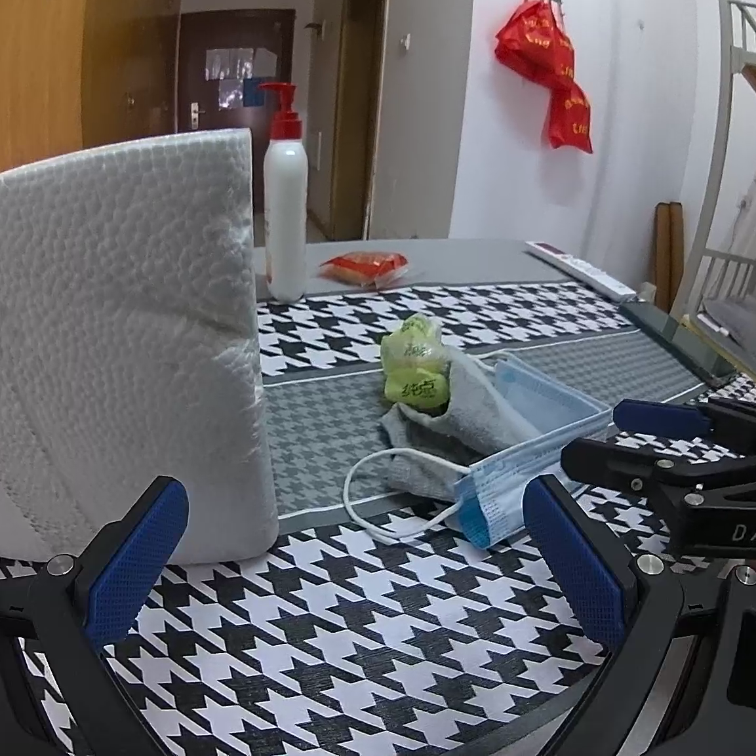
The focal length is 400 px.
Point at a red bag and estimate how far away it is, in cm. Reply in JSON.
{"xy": [572, 112], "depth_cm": 115.2}
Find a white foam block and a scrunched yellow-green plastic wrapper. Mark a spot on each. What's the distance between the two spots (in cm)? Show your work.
White foam block: at (47, 337), depth ≈ 8.2 cm
Scrunched yellow-green plastic wrapper: at (415, 360), depth ≈ 23.2 cm
Difference in the image plane ≈ 11.4 cm
Depth difference = 23.2 - 8.2 = 15.0 cm
Distance = √(difference in the image plane² + depth difference²) = √(11.4² + 15.0²) = 18.8 cm
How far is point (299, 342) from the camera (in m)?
0.312
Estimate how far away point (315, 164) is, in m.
3.154
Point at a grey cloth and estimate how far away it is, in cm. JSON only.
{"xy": [477, 425], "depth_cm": 18.6}
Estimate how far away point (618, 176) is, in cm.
147.2
